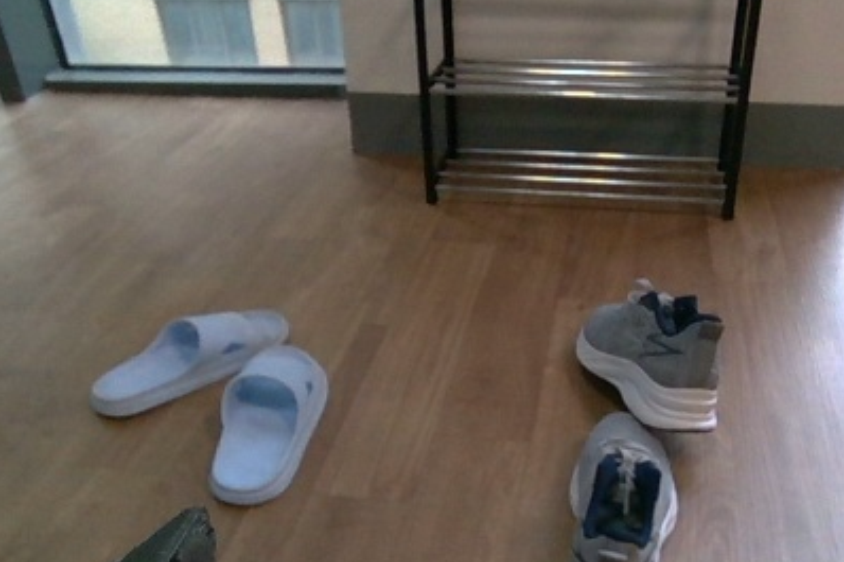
Query: If a printed copy of the photo were rotated by 180 degrees once, where would the grey sneaker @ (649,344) be, left or right?
A. left B. right
Result: A. left
Query: If the picture were mirrored vertically, on which side of the white sole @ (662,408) would the angled slide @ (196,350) show up, left or right?
A. left B. right
Result: A. left
Query: Would panning the wrist camera slightly left bring the angled slide nearer the image centre?
A. no B. yes
Result: B. yes
Query: To keep the grey sneaker in the shot while discarding one half, left or right, which half goes?
A. left B. right
Result: A. left
Query: Were the white sole exchanged with an item placed at the very middle of the picture, in which direction, left or right, would the item be carried?
A. left B. right
Result: B. right
